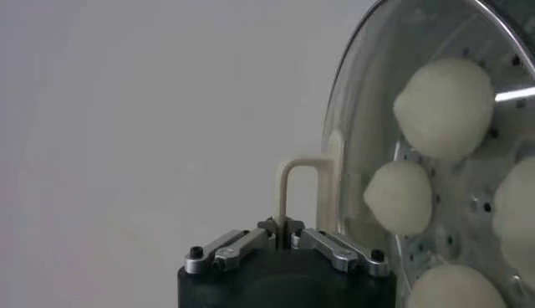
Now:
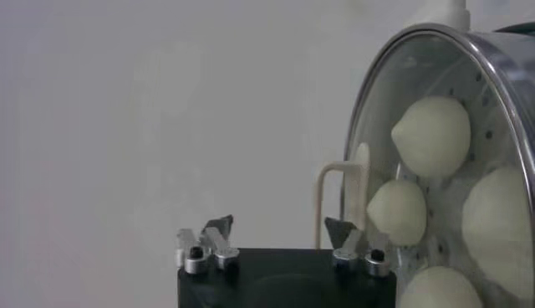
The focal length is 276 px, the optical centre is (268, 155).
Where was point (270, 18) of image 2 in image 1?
out of view
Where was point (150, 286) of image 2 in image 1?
[123, 293]
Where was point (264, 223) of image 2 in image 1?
[242, 215]
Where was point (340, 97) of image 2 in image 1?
[317, 64]
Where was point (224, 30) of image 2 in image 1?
out of view
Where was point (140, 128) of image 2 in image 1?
[87, 118]
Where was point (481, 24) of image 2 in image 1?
out of view
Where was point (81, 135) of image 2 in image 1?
[16, 132]
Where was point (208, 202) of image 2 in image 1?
[177, 197]
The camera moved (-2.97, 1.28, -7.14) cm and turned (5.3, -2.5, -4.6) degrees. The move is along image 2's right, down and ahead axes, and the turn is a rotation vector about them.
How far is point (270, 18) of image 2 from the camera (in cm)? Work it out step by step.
Match in image 1: out of view, so can't triangulate
Estimated depth ≈ 58.6 cm
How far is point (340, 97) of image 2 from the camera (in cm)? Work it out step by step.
Match in image 1: (317, 64)
Lens distortion: small
With the camera's turn undone = (317, 64) rotated by (-5.3, 2.5, 4.6) degrees = (334, 95)
Disparity in x = 334 - 340 = -6 px, too small to triangulate
Estimated depth ≈ 58.1 cm
